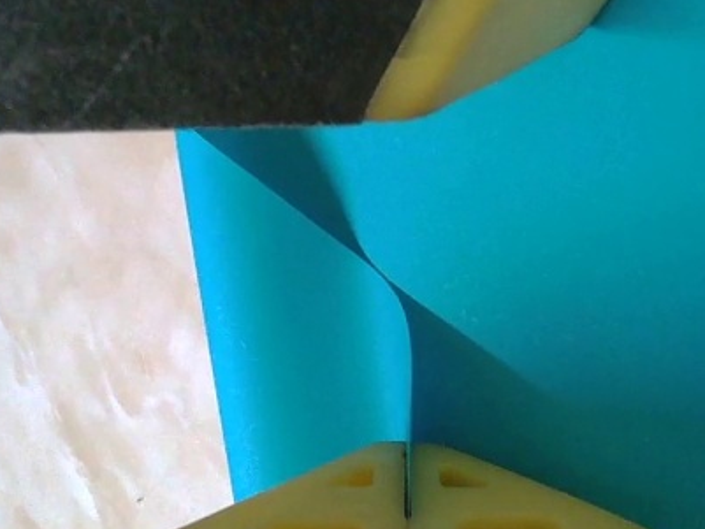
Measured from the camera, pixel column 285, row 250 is 4.2 inches away.
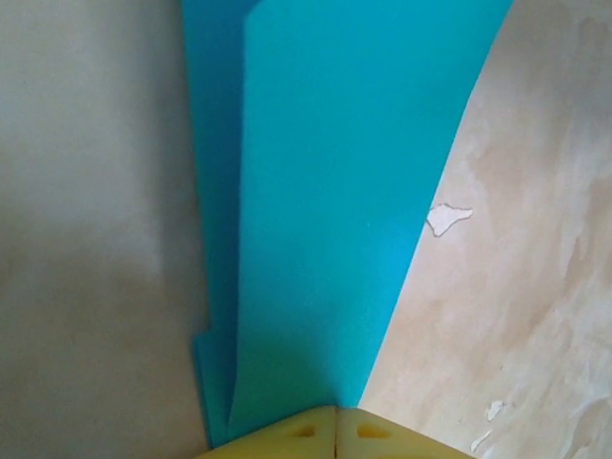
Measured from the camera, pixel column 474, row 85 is 3.6 inches away.
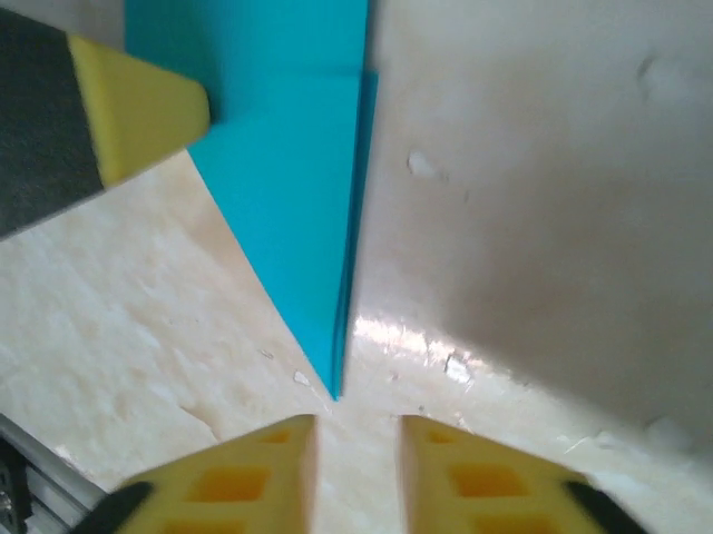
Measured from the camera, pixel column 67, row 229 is 8.1 inches away.
